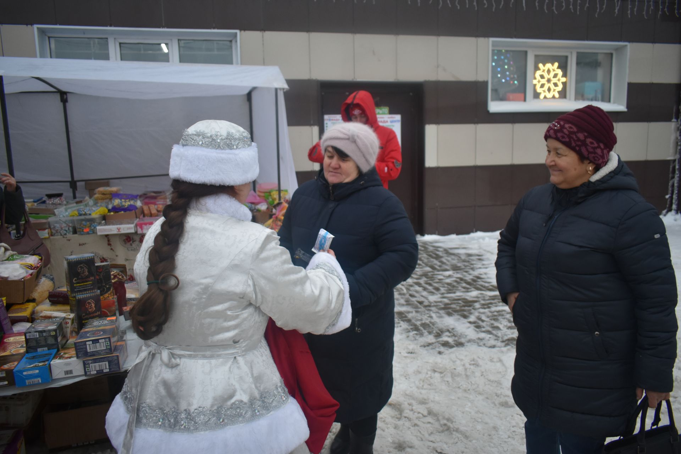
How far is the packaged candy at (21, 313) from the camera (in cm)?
247.9
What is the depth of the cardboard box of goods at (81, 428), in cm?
257.0
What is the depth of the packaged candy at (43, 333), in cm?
216.0
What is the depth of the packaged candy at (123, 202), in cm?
516.4
